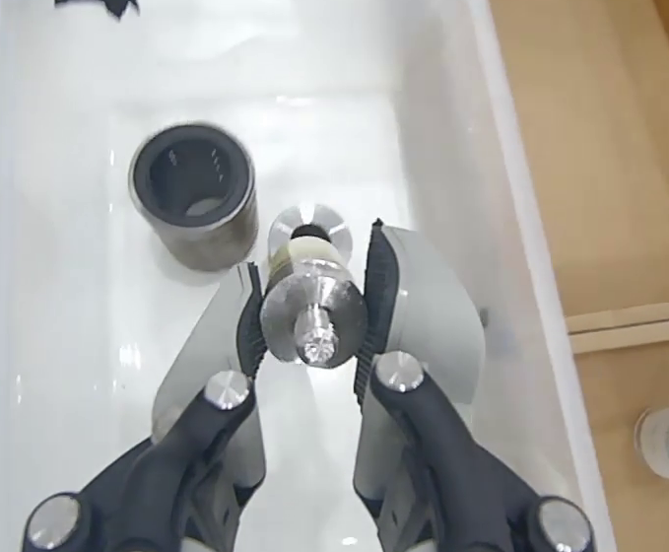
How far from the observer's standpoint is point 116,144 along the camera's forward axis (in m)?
0.260

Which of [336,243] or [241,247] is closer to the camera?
[336,243]

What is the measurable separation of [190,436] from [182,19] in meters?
0.204

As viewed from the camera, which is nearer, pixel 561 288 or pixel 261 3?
pixel 261 3

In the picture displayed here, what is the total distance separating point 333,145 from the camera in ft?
0.907

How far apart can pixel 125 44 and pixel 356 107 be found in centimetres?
13.0

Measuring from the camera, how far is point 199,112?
0.887ft

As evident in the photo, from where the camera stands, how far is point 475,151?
202 mm

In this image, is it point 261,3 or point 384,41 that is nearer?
point 261,3

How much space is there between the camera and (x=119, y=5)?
19.9 centimetres

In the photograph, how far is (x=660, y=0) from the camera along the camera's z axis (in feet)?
1.056

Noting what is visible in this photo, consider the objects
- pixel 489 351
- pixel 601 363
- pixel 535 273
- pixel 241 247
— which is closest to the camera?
pixel 535 273

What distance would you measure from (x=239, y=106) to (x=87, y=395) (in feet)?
0.580

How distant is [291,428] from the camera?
0.791ft

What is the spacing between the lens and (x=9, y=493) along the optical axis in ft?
0.504

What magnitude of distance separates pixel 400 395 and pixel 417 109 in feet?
0.702

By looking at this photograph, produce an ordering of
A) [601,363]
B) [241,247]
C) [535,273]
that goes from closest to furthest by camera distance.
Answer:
[535,273] → [241,247] → [601,363]

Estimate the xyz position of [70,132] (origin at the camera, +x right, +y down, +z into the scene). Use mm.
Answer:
(-141, -76, 243)

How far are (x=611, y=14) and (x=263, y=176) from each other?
0.275 meters

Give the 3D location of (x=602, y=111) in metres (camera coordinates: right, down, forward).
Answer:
(0.173, -0.107, 0.300)

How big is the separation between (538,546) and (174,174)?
195 mm

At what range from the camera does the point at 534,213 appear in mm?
175

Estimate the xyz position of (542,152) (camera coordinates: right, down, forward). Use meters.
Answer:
(0.127, -0.077, 0.288)
